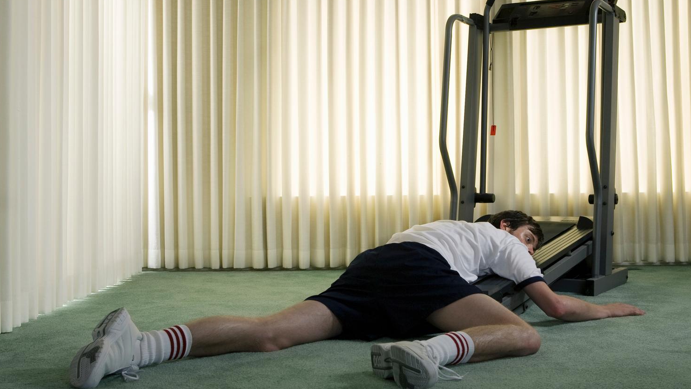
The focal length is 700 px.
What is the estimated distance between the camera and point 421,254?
207 centimetres

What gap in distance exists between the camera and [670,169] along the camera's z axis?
435 centimetres

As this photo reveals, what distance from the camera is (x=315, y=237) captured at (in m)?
4.67

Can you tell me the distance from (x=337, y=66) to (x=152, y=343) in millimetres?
3109

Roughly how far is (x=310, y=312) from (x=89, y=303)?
1559 millimetres

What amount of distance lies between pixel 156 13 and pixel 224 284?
1964mm

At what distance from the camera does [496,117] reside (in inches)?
182

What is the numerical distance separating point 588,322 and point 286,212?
250 cm

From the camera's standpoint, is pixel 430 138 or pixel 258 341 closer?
pixel 258 341

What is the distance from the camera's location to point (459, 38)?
15.2ft

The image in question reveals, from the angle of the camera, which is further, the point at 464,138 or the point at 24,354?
the point at 464,138

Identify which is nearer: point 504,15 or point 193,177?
point 504,15

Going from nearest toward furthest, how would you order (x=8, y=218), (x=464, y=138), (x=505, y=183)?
1. (x=8, y=218)
2. (x=464, y=138)
3. (x=505, y=183)

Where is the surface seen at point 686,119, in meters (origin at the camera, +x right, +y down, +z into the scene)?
(2.21, -0.49, 4.40)

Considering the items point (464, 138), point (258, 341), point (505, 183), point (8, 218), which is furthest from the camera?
point (505, 183)

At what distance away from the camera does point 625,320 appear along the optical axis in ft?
8.23

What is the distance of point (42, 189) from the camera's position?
2.95 metres

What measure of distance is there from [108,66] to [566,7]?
98.4 inches

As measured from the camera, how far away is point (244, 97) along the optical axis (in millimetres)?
4683

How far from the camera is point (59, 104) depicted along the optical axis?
3.11 m

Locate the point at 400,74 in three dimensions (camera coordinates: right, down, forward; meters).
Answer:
(0.37, -0.80, 4.63)

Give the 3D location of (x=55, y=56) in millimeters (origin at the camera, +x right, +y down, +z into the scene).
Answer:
(-1250, -597, 3081)

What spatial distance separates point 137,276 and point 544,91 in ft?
9.32
